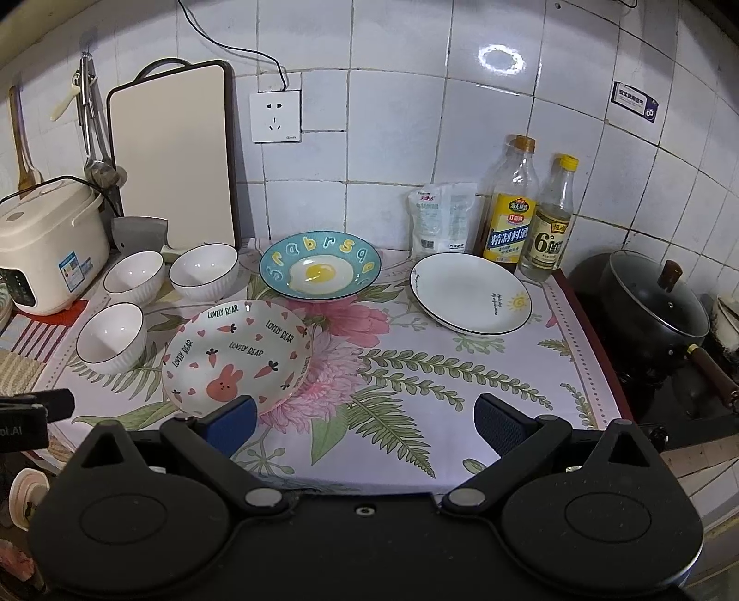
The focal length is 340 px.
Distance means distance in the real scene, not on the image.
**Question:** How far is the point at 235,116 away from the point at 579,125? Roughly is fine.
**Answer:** 60 cm

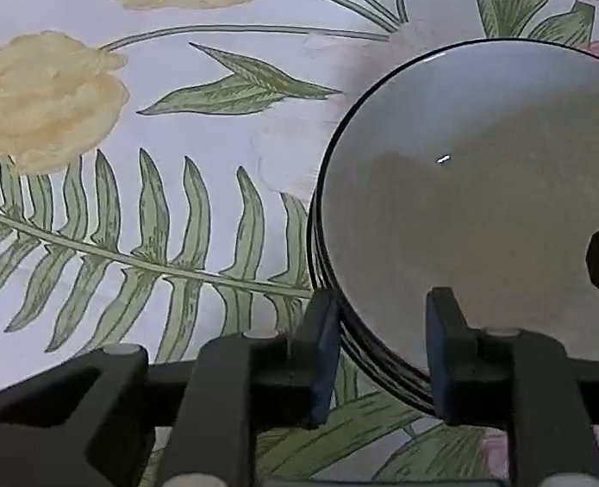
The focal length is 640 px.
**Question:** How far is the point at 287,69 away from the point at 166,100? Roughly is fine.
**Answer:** 6 cm

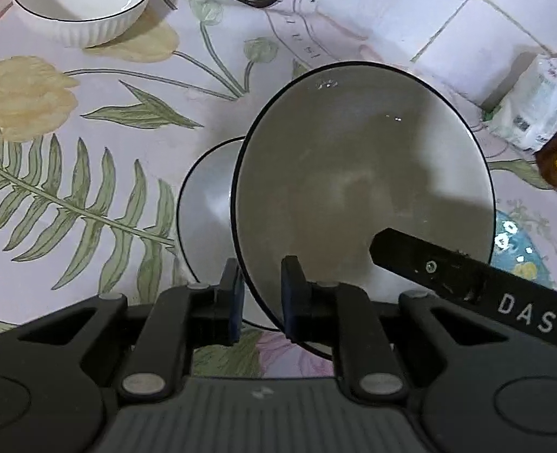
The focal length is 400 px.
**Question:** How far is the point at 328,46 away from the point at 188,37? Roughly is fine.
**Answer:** 16 cm

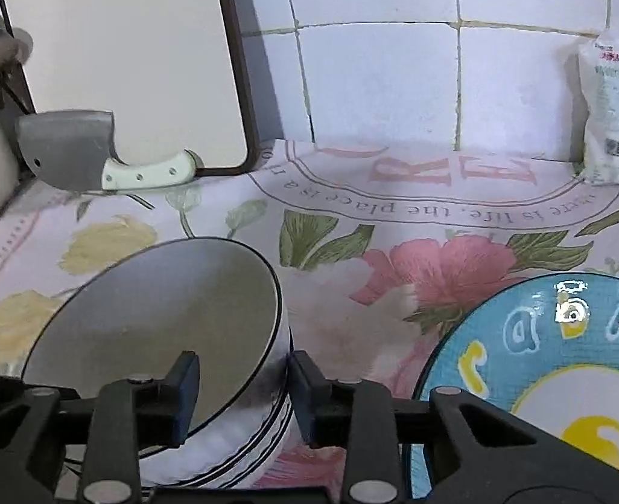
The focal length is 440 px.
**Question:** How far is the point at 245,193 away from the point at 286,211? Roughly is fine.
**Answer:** 5 cm

